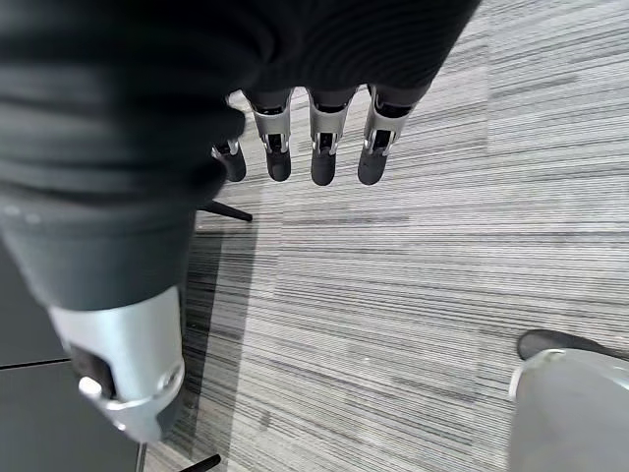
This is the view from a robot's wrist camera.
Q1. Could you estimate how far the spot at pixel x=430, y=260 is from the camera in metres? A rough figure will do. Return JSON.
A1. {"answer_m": 0.60}

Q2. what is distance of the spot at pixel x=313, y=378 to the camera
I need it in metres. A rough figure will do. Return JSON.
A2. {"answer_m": 0.70}

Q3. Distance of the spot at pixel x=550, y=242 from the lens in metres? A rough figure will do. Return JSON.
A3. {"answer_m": 0.50}

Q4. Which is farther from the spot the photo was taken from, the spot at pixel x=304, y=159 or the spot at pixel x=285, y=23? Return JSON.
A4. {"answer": "spot at pixel x=304, y=159"}

